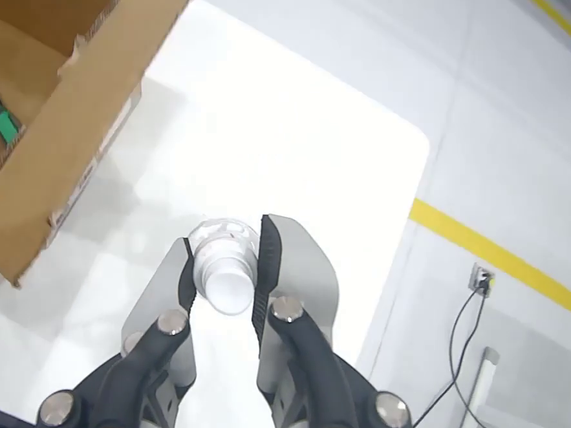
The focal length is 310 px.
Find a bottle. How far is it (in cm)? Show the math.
Pixel: (226, 246)
Opposite edges: (223, 218), (223, 313)
Size in the image = 313 - 218 = 95 px
True size: about 3.5 cm
Depth = focal length * true size / size in the image = 310 * 3.5 / 95 = 11.4 cm
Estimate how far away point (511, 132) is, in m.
1.48
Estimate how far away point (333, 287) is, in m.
0.10
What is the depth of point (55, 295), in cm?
36.2
